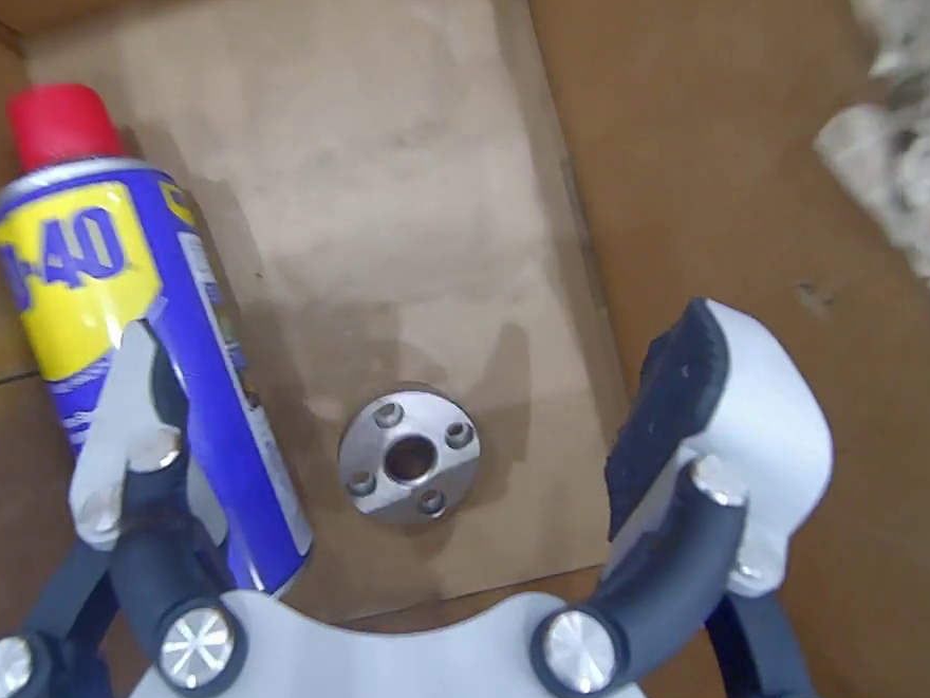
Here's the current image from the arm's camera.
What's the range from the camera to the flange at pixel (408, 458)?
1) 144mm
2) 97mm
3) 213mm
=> 3) 213mm
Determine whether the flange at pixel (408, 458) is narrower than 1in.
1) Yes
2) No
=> 2) No
